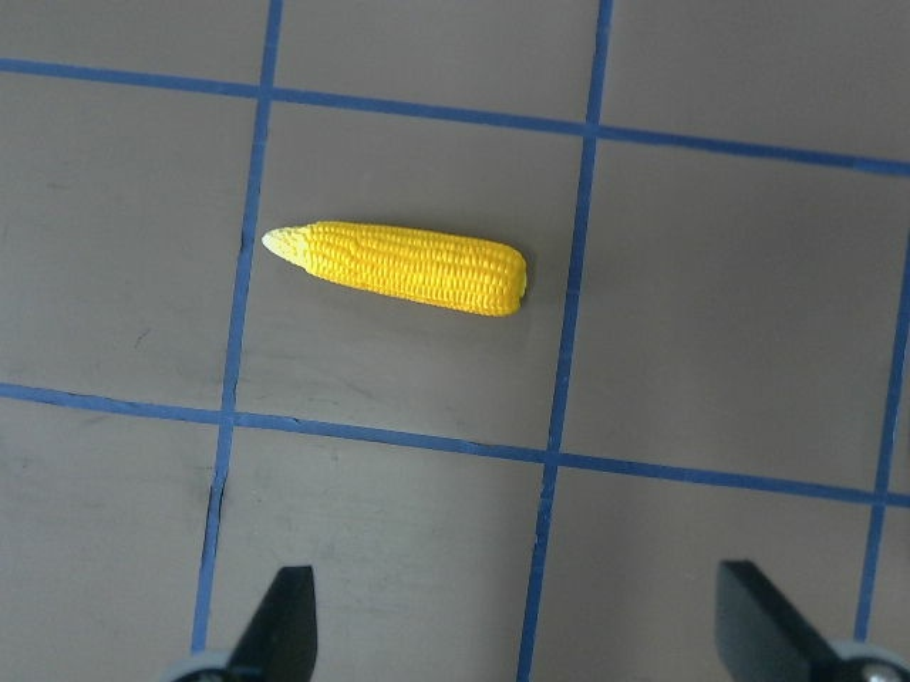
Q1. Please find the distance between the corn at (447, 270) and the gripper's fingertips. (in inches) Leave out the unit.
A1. 11.6

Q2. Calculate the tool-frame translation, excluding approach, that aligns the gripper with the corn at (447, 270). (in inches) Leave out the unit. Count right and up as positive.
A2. -0.8, 3.0

